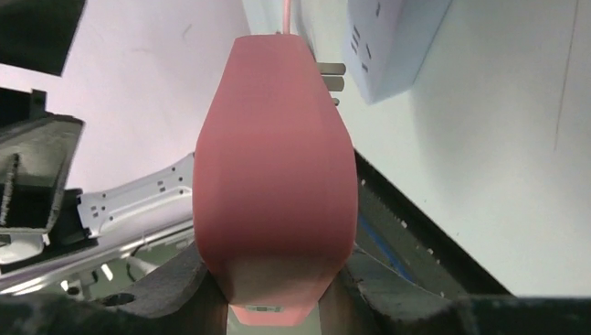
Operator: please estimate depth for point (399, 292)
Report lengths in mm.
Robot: It's roughly 87mm from the lens.
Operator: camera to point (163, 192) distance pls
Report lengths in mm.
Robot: Its depth is about 547mm.
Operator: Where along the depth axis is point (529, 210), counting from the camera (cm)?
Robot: Roughly 17.5cm.
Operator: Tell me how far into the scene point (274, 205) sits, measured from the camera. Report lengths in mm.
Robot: About 76mm from the camera.
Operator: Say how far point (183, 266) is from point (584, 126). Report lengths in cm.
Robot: Somewhere around 13.6cm.
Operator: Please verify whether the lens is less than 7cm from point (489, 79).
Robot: No.
